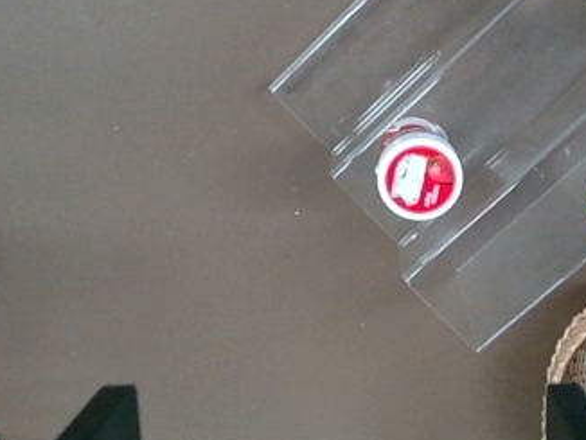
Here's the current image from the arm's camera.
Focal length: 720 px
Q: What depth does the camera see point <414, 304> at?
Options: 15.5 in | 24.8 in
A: 24.8 in
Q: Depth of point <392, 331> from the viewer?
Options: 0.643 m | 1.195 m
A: 0.643 m
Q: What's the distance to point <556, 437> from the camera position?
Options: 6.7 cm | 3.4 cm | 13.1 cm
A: 13.1 cm
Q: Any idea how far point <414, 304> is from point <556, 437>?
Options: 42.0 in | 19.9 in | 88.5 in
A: 19.9 in
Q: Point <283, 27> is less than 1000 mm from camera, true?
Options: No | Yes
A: Yes
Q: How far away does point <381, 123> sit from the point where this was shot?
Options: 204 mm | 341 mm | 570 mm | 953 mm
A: 570 mm
